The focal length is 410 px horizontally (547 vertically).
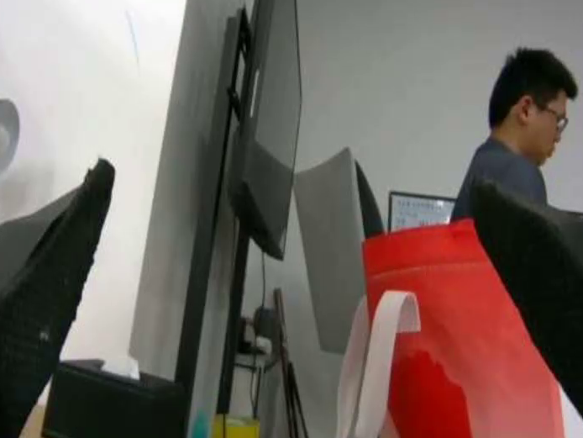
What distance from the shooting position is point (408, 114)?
9.778 feet

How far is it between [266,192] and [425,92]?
2.278m

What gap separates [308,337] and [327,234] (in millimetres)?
1172

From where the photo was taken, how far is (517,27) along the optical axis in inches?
117.34

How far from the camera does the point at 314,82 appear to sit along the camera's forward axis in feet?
10.267

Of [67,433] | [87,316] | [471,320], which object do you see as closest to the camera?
[471,320]

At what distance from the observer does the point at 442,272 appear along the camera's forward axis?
324mm

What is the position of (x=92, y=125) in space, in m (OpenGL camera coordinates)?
(-0.473, 0.166, -0.931)

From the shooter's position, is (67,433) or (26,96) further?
(26,96)

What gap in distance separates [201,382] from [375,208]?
967 mm

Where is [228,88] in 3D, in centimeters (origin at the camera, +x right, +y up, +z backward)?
(-15.9, 24.7, -101.3)

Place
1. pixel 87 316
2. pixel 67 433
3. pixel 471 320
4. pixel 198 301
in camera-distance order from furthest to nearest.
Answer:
pixel 198 301 > pixel 87 316 > pixel 67 433 > pixel 471 320

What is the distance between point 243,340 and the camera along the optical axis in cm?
204.6

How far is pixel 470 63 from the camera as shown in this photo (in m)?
2.980

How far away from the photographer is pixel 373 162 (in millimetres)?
2956

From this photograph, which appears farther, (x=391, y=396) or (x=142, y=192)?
(x=142, y=192)

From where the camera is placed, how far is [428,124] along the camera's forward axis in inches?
115.94

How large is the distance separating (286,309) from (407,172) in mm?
1112

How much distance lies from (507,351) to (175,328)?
92.4 cm

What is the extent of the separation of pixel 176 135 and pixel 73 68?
0.946 ft

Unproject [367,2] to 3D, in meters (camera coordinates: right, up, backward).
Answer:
(0.592, 1.272, -3.190)

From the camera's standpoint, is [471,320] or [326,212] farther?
[326,212]

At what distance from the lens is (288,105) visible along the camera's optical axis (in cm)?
131.3
